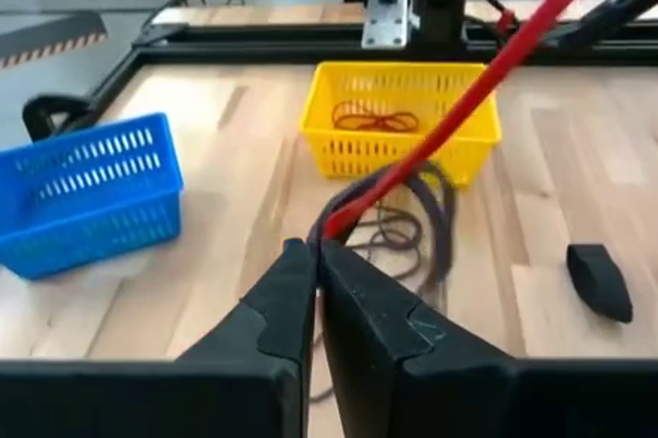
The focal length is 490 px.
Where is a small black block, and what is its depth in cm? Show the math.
Pixel: (591, 267)
Opposite edges: (580, 245), (618, 321)
Span in pixels = √((618 − 580)² + (321 − 245)²) = 85 px
Actual span ≈ 5.1 cm
Distance = focal length × actual span / span in pixels = 490 × 5.1 / 85 = 29.4 cm
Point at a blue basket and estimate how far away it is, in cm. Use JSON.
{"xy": [78, 198], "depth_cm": 43.0}
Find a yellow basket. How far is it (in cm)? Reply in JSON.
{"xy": [385, 88], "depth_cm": 46.0}
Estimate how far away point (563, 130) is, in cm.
43.6
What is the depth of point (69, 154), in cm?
42.2
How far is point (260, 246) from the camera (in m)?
0.37
